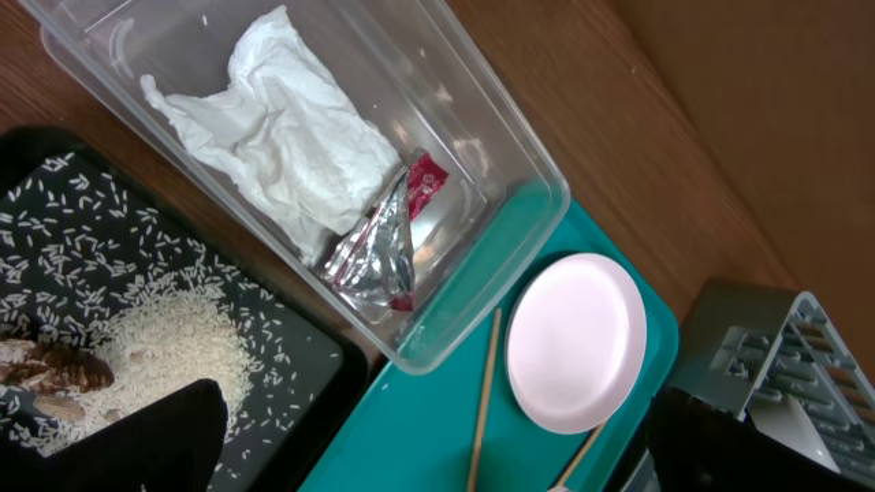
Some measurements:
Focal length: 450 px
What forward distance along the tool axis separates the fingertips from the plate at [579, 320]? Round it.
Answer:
around 32 cm
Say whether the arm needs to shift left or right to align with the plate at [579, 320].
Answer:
right
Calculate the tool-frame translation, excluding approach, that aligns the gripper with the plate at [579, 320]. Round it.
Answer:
right: 15 cm; down: 21 cm
